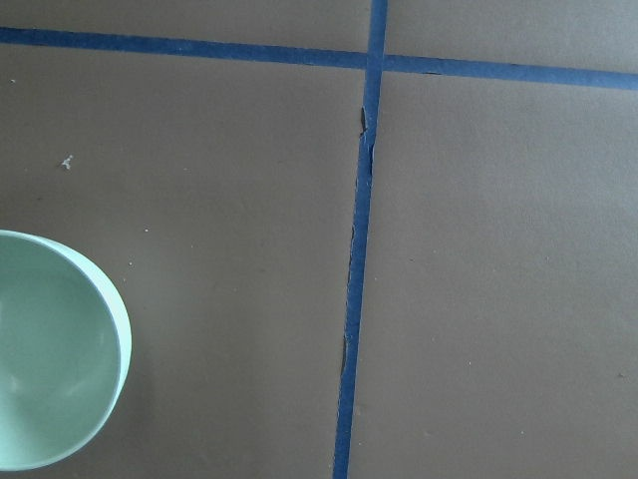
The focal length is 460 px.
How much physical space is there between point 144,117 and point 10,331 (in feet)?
0.53

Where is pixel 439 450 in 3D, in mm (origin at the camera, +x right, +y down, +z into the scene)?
(82, 146, 316)

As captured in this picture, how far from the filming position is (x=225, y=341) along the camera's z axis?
308 millimetres

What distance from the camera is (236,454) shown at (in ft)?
1.04

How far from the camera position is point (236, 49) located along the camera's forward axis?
288mm

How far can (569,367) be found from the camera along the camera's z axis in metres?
0.31

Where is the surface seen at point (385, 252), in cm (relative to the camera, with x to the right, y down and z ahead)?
(4.3, 1.0, 30.2)

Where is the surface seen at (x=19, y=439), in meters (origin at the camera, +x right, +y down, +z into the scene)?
(-0.182, 0.122, 0.277)

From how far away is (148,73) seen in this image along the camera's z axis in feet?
0.95

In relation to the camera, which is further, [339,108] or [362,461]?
[362,461]

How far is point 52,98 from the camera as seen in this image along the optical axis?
0.29m

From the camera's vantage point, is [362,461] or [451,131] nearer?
[451,131]

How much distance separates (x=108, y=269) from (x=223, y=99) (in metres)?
0.14

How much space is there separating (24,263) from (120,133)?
0.321 ft

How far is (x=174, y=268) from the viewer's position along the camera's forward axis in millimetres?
303

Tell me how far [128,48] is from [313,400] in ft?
0.84

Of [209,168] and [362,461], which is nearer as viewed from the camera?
[209,168]

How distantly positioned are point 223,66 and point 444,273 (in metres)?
0.19

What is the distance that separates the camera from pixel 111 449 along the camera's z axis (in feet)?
1.03

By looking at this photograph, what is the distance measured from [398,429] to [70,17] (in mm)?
341

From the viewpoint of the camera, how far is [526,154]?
0.972ft
